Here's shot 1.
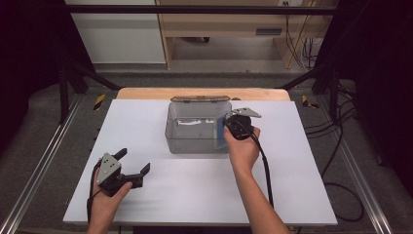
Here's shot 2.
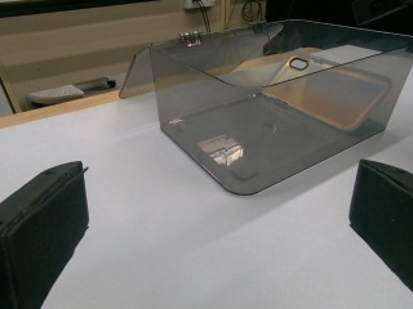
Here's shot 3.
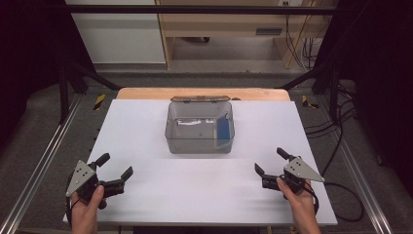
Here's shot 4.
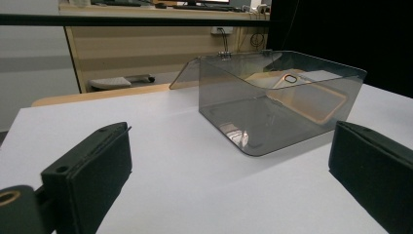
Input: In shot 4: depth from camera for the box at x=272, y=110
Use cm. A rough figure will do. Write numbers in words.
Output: Twenty-five centimetres.
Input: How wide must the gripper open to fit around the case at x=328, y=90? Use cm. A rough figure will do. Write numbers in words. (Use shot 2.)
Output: Twenty-six centimetres.
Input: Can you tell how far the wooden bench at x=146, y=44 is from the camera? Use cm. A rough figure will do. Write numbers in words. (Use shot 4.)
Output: One hundred thirty-nine centimetres.
